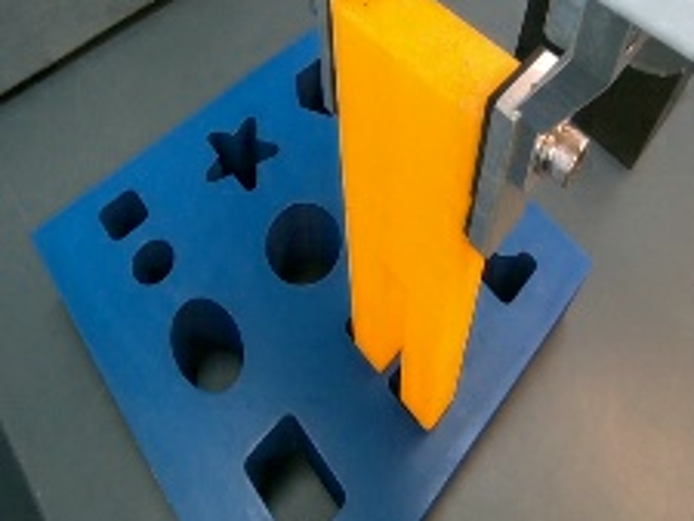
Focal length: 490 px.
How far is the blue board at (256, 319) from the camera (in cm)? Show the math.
Real size ≈ 23.1 cm
Edge pixels: (89, 191), (454, 470)
Apparent size = √((454 − 89)² + (470 − 191)²) = 459 px
Distance = focal length × real size ÷ apparent size = 490 × 23.1 ÷ 459 = 24.7 cm
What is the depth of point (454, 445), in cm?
22.7
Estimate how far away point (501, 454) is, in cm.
27.4
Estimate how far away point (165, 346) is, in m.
0.24
